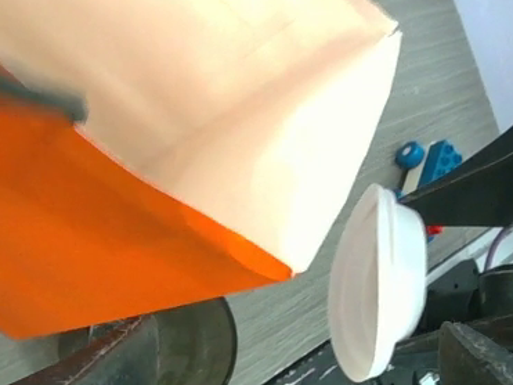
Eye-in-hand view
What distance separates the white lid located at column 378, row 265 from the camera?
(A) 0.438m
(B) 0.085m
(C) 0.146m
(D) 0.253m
D

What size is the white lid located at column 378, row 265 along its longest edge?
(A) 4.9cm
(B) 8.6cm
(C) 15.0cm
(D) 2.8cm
B

